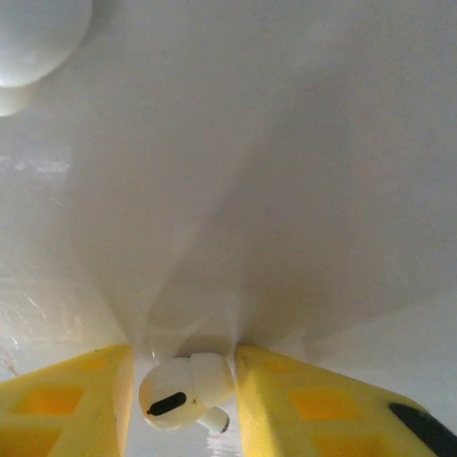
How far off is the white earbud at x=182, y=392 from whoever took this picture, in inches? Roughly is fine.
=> 3
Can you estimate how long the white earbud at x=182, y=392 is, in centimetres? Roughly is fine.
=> 2
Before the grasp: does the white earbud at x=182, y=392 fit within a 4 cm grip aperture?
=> Yes
